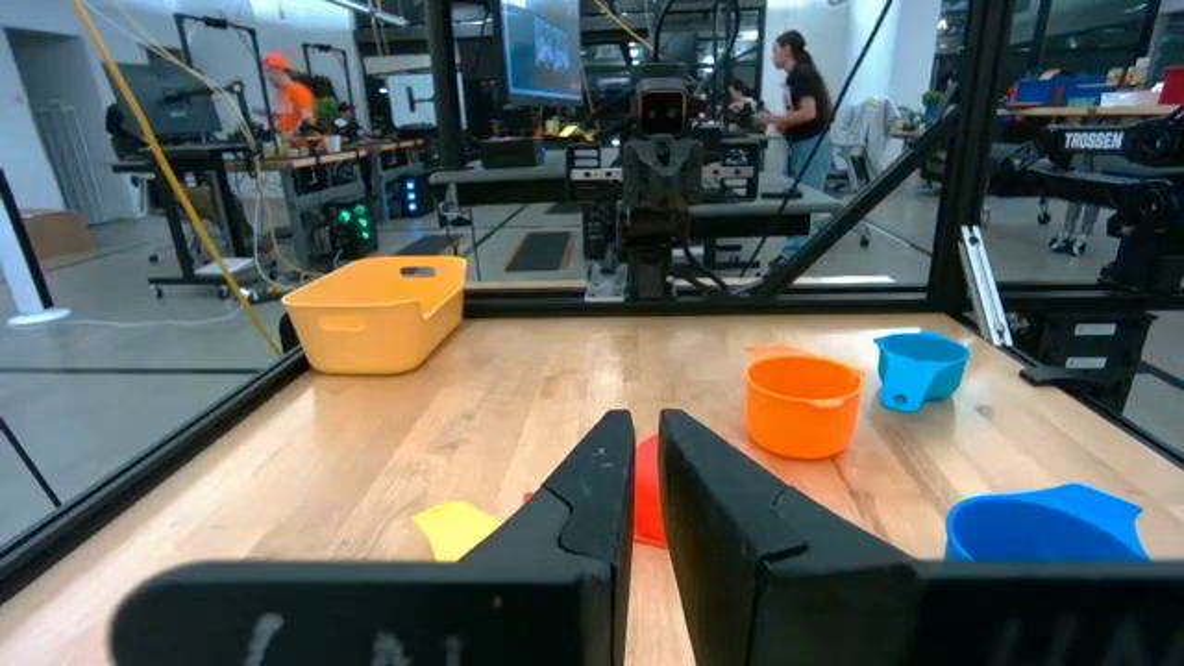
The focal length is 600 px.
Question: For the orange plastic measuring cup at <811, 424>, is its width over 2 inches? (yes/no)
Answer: yes

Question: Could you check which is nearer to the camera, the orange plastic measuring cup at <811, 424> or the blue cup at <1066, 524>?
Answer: The blue cup is nearer the lens.

